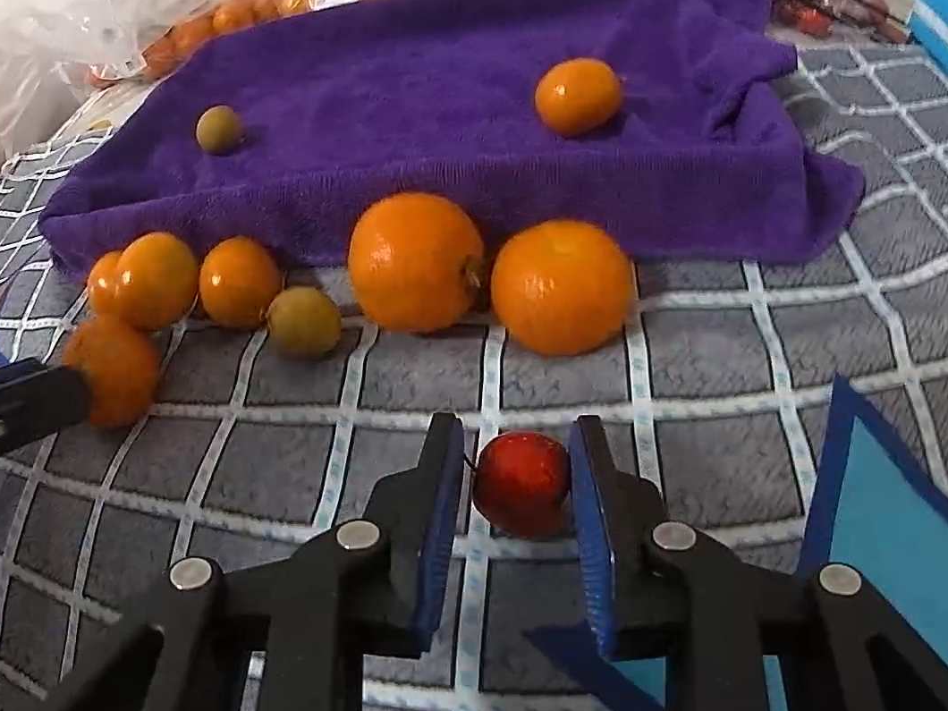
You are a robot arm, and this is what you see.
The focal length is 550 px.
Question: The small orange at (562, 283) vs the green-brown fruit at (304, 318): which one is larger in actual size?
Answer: The small orange

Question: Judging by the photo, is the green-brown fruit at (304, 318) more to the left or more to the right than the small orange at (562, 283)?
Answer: Left

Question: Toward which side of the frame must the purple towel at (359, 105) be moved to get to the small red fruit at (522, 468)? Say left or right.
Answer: Right

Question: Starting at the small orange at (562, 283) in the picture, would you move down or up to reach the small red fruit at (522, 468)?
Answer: Down

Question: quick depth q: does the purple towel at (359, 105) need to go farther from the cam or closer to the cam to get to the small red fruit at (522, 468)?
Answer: Closer

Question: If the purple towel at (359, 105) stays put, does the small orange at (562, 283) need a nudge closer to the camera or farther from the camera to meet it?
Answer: Farther

